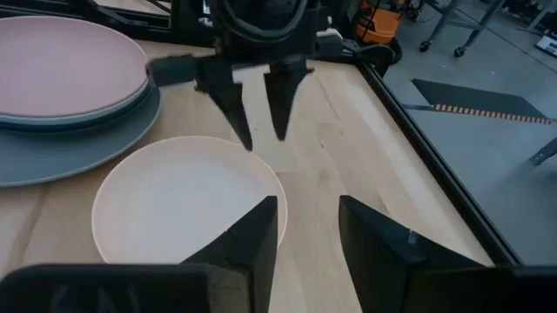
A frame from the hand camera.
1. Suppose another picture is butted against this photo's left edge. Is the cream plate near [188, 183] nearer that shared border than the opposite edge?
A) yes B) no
A) yes
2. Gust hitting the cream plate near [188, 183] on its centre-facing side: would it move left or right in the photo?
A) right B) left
B) left
